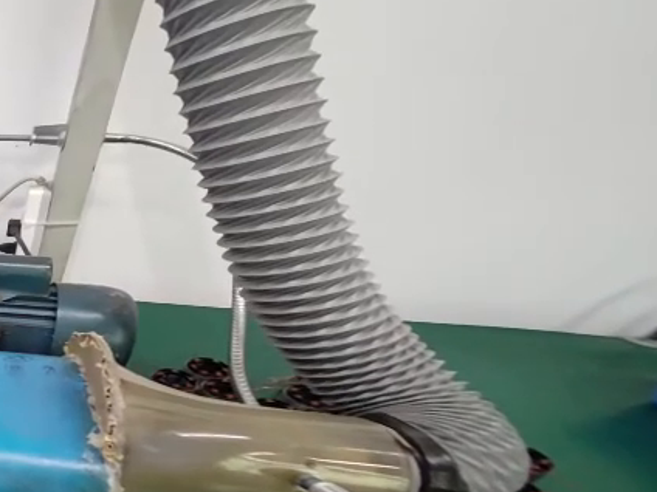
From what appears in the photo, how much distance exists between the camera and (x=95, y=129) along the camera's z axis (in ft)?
1.98

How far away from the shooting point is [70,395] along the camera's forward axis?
28.1cm

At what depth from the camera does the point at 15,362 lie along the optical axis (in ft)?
0.99

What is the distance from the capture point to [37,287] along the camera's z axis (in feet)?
1.43

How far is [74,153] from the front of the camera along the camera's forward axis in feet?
2.01

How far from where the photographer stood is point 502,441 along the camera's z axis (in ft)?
1.34

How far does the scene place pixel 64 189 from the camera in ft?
2.07
